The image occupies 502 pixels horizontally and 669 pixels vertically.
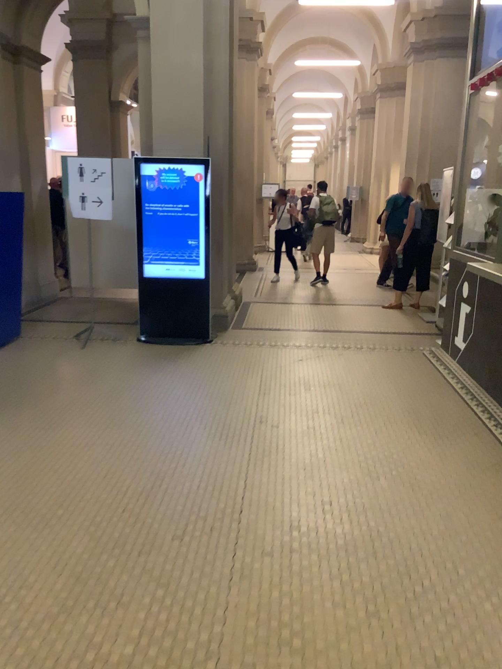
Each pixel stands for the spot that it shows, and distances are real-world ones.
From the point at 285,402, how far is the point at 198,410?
2.02ft

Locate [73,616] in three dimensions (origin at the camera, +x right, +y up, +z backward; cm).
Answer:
(-62, -102, -196)

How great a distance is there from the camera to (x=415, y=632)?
1.91 meters

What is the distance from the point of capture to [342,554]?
233cm

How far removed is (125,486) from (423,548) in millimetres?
1449

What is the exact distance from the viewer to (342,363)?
4.74 metres

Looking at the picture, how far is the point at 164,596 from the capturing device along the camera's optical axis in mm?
2068

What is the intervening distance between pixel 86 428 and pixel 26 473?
23.1 inches

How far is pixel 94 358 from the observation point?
189 inches

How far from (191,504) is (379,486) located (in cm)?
97

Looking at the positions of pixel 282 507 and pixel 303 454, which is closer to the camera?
pixel 282 507

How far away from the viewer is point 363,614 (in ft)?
6.54

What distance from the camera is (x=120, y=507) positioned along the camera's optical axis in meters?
2.64

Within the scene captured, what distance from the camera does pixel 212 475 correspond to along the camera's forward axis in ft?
9.68

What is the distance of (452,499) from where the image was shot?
2.77 meters

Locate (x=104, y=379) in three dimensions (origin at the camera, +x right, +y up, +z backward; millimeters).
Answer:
(-1129, -402, -4340)

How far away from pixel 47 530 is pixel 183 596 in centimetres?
75

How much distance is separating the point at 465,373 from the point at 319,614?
295 cm

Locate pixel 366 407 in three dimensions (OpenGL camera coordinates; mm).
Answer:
(808, -561, -3891)
